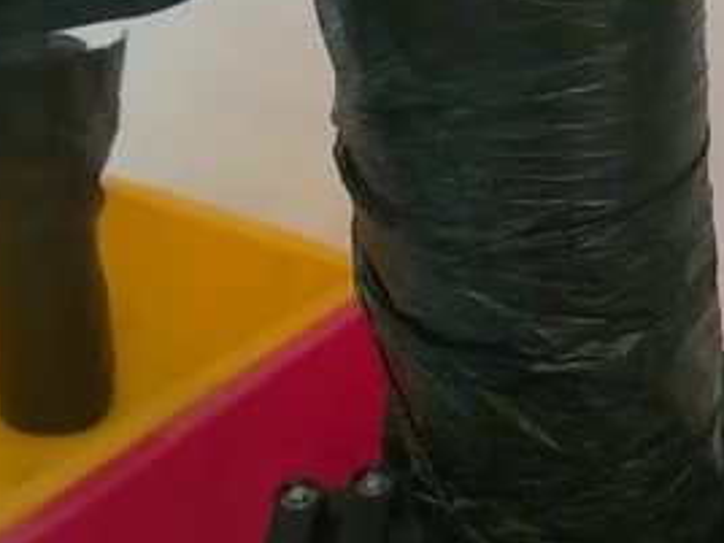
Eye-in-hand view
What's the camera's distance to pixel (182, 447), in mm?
It's about 351 millimeters away.
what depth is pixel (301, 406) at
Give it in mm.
Roughly 399 millimeters from the viewpoint.
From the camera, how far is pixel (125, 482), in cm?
Roughly 33 centimeters.
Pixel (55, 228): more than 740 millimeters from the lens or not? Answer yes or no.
No.
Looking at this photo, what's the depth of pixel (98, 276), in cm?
Depth: 45 centimeters.
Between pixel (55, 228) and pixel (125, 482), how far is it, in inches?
roughly 5 inches
